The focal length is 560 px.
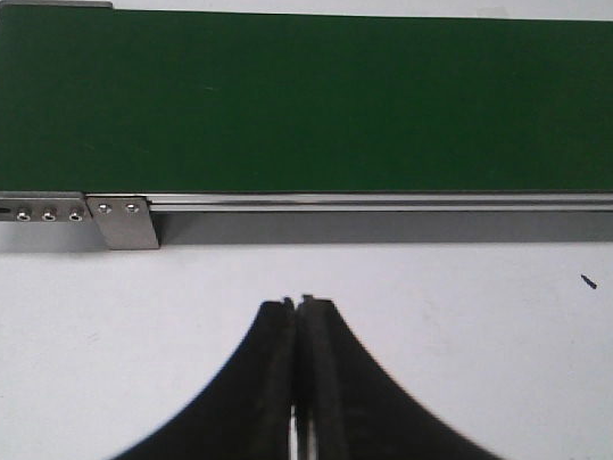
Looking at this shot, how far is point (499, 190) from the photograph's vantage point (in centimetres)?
34.8

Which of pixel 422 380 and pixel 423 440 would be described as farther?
pixel 422 380

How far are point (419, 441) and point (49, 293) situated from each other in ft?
1.12

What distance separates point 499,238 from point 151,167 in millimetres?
250

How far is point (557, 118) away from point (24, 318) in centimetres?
37.1

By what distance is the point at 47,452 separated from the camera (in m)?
0.32

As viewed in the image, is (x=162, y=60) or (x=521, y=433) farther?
(x=162, y=60)

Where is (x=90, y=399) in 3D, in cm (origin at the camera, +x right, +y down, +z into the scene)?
(-12.8, 10.0, 33.3)

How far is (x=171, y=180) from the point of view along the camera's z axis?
32.9cm

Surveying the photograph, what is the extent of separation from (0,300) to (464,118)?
32.3 centimetres

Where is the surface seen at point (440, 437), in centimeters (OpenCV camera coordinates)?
(1.6, 2.5, 6.9)

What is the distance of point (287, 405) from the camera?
8.3cm

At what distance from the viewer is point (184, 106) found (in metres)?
0.36

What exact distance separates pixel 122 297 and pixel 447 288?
0.22 m

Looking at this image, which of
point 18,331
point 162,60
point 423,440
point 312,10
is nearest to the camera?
point 423,440

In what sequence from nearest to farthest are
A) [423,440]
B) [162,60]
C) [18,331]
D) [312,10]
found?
[423,440] < [18,331] < [162,60] < [312,10]

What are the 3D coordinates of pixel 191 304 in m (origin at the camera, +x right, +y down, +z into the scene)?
(-0.075, 0.049, 0.366)

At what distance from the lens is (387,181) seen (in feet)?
1.13

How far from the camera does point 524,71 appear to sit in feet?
1.31

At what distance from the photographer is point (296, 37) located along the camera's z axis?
0.39 m

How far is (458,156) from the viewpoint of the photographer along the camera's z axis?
0.36 m

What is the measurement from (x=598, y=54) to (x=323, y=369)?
416mm
